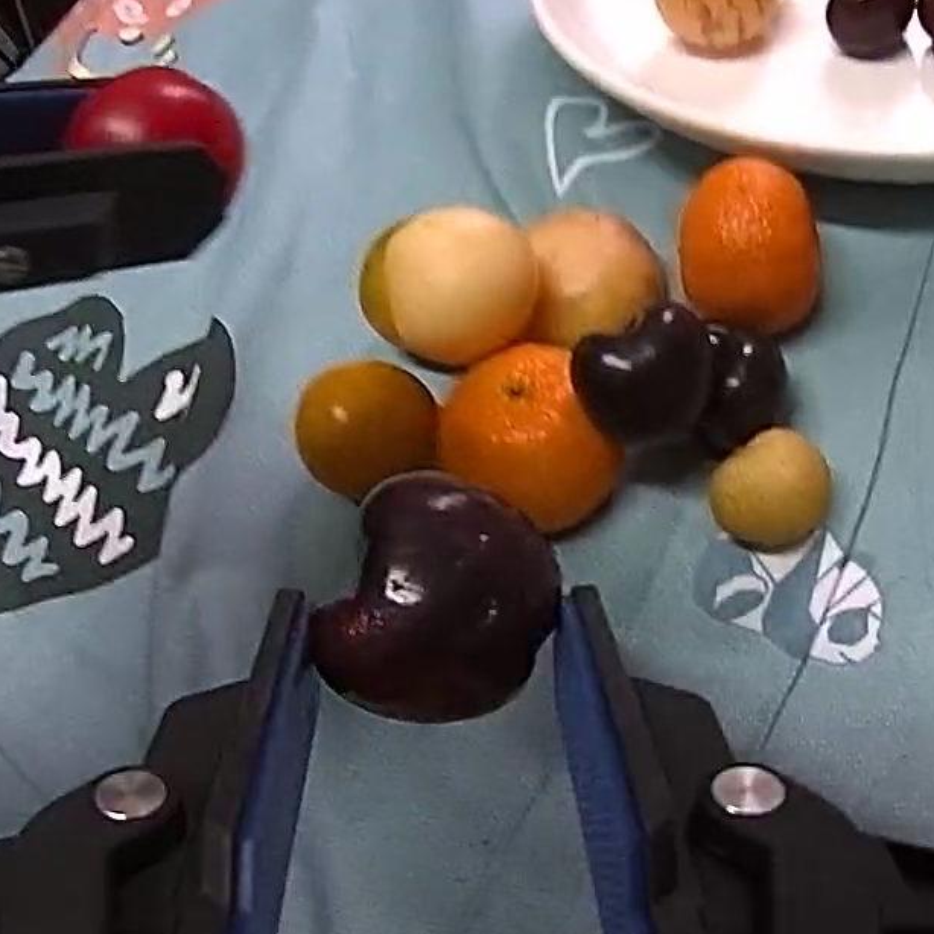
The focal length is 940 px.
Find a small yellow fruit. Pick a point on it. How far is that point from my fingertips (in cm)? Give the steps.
Where the fingertips would meet: at (452, 639), depth ≈ 12.9 cm
Small yellow fruit: at (771, 489), depth ≈ 19.5 cm
Ahead = object depth - fingertip depth = 19.5 - 12.9 = 6.6 cm
Right of the fingertips ≈ 7.1 cm
Down from the fingertips ≈ -1.3 cm
Total distance = √(ahead² + right² + down²) = √(6.6² + 7.1² + (-1.3)²) = 9.8 cm
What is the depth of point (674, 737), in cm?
8.9
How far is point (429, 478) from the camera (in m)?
0.12
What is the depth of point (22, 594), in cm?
28.1
